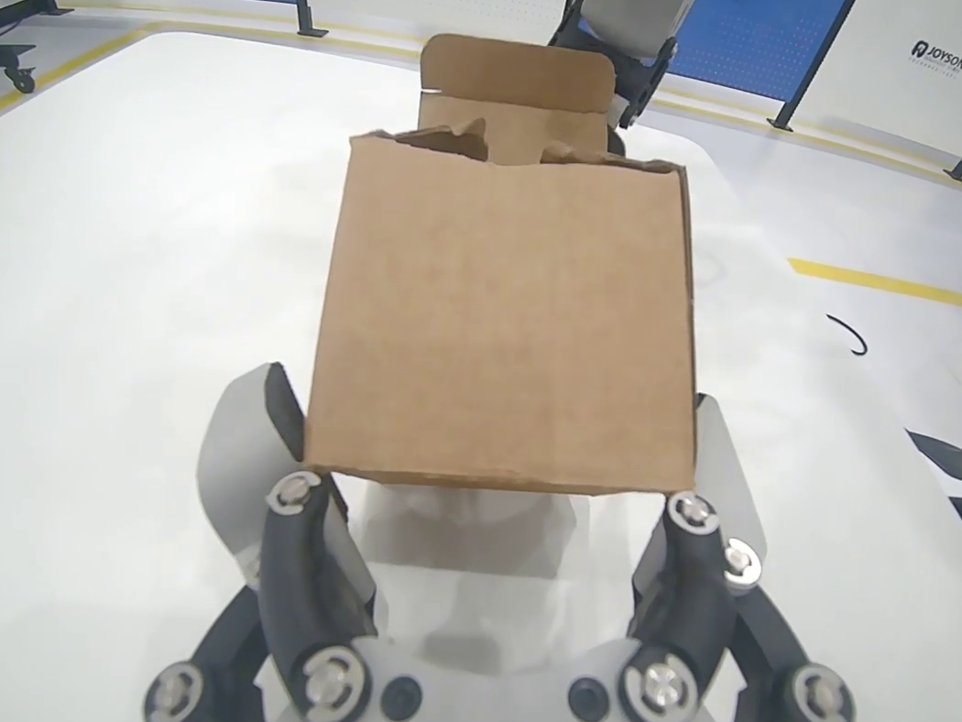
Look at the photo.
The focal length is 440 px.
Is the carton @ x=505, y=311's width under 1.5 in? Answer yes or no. No.
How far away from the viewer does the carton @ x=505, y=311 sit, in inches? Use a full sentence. In camera coordinates, the carton @ x=505, y=311 has a depth of 3.9 in.
